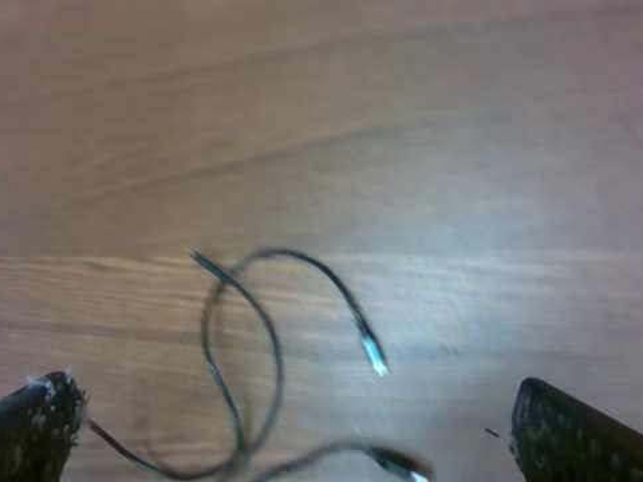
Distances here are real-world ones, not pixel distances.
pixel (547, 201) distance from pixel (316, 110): 21.6 cm
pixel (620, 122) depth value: 33.8 cm
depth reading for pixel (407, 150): 38.2 cm
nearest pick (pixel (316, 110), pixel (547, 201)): pixel (547, 201)
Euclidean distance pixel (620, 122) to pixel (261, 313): 32.6 cm
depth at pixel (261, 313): 38.8 cm
